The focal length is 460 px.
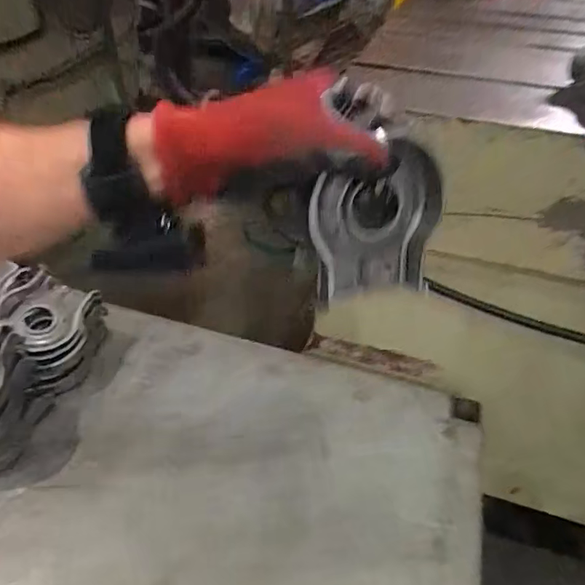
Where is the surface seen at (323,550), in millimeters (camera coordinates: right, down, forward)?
(33, 276, 496)

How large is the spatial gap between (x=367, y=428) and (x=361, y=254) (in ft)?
1.112

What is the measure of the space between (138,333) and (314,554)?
41.3 cm

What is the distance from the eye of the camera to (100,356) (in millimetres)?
691

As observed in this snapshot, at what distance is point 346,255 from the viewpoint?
0.353 m

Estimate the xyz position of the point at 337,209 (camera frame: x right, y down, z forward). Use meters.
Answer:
(0.031, -0.058, 0.322)

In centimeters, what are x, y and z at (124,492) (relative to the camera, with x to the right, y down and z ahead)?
(-19.5, 23.2, 53.5)

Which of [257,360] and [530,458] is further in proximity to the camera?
[530,458]

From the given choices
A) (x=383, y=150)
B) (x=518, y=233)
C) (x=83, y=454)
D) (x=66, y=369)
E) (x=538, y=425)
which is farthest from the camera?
(x=538, y=425)

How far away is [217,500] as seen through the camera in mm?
533

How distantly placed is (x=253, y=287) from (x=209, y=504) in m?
0.296

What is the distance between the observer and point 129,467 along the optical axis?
0.559 m

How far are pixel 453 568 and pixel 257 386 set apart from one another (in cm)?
32.1

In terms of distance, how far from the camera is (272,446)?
0.594m

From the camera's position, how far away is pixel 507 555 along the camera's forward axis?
86.9 centimetres

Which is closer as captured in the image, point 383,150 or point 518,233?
point 383,150

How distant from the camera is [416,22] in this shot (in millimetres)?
831

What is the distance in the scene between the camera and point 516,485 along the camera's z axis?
0.850 m

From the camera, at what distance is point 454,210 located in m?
0.512

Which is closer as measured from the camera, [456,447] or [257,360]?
[456,447]

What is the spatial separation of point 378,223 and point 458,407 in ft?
1.302

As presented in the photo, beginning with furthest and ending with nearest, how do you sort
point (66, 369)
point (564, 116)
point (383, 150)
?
point (66, 369), point (564, 116), point (383, 150)

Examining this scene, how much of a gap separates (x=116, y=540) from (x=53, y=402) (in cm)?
21.4
